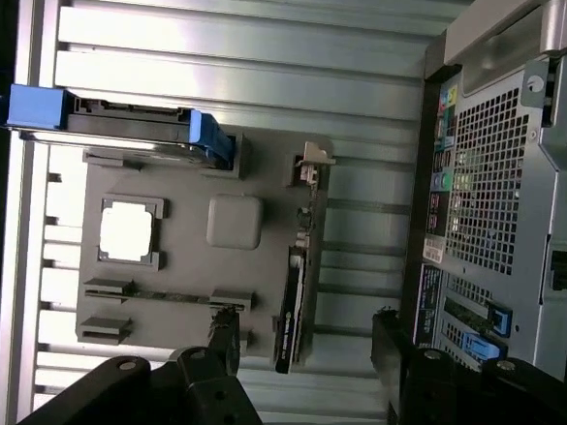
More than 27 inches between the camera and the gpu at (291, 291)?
no
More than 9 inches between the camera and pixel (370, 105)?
yes
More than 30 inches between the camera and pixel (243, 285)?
no
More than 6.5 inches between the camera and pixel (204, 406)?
no
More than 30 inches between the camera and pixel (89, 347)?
no
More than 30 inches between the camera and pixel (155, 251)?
no
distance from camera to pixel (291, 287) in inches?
roughly 10.8 inches
